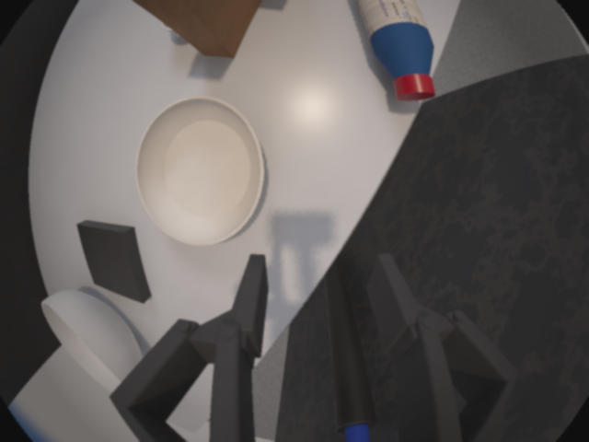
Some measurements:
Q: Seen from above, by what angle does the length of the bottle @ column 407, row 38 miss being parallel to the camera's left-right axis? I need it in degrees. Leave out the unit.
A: 80
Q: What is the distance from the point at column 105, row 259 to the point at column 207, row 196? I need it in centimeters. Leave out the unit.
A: 17.0
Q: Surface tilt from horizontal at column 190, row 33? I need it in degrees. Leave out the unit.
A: 90
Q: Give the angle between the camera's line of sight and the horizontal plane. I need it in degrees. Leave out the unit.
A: 72
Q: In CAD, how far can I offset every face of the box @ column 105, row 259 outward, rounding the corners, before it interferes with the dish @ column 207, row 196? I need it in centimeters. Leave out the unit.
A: 5.5
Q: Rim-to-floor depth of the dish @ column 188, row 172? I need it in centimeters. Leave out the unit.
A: 2.4
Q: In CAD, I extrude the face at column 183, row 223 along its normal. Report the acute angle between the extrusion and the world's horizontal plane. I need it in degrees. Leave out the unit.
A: 36
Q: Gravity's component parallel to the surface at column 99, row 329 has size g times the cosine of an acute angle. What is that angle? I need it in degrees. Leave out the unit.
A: 13
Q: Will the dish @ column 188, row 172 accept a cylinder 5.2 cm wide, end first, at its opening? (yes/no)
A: yes
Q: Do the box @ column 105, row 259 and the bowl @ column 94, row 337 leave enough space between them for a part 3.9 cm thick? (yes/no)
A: no
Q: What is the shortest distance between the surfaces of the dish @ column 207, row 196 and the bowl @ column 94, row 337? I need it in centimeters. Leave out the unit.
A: 19.3
